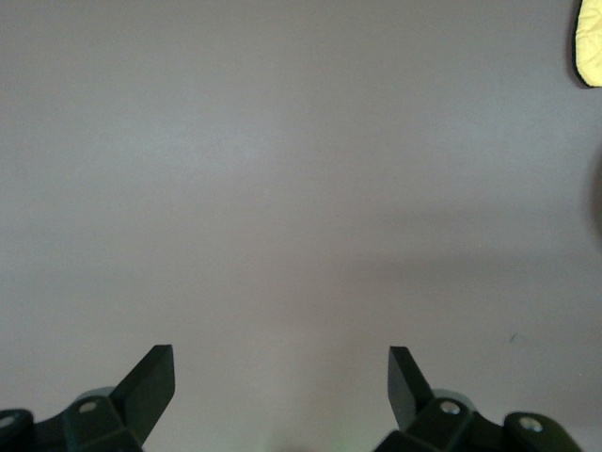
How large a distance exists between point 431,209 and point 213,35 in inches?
17.69

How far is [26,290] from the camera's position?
2.149 ft

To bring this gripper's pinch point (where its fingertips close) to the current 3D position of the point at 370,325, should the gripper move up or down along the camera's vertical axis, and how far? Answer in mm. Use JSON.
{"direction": "down", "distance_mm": 105}

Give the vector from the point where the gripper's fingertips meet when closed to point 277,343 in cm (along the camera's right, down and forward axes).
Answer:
(-3.8, 14.0, 48.6)

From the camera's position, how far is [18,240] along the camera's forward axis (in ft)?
2.103

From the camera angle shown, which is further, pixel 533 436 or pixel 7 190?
pixel 7 190

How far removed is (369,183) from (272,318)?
0.288 metres

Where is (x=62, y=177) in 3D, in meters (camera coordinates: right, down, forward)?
(-0.415, -0.090, 0.620)

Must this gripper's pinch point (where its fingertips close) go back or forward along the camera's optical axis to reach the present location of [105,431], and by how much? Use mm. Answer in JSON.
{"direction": "back", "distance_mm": 71}

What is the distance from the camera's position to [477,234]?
60.7cm

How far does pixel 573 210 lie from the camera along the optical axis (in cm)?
59.5

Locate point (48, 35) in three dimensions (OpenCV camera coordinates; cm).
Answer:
(-41.4, -31.5, 58.6)

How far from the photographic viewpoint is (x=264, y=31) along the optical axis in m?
0.572

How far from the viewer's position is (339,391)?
0.660m

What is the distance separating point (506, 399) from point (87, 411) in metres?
0.739

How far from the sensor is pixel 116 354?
2.190 ft

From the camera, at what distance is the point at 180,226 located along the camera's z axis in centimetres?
62.5

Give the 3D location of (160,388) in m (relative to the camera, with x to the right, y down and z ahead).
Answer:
(-0.054, 0.060, 0.137)

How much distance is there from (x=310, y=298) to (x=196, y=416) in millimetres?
318

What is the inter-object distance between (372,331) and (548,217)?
350 millimetres

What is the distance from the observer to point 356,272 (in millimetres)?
624

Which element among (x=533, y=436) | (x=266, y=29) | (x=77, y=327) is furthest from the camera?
(x=77, y=327)

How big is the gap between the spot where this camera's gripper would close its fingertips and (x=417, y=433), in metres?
0.083

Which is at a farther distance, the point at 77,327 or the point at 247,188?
the point at 77,327

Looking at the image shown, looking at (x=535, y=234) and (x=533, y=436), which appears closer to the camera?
(x=533, y=436)

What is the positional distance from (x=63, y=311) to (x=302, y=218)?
468 mm

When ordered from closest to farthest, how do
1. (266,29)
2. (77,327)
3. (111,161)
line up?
(266,29), (111,161), (77,327)
